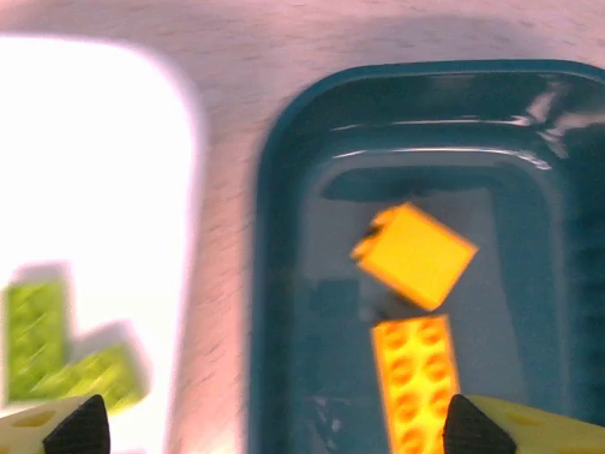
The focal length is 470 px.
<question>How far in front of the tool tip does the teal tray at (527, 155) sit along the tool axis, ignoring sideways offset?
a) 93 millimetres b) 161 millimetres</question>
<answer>b</answer>
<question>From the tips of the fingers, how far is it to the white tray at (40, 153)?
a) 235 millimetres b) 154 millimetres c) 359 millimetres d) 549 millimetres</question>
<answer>a</answer>
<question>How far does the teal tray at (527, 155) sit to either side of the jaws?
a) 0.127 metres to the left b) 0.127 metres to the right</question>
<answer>b</answer>
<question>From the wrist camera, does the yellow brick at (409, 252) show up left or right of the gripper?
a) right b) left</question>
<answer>a</answer>
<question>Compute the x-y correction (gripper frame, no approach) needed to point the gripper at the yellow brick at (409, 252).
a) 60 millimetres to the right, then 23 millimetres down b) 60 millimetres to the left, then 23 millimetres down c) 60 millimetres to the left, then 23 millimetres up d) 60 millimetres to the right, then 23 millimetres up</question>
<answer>a</answer>
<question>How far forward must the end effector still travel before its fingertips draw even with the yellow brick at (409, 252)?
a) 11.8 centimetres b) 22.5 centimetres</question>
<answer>a</answer>
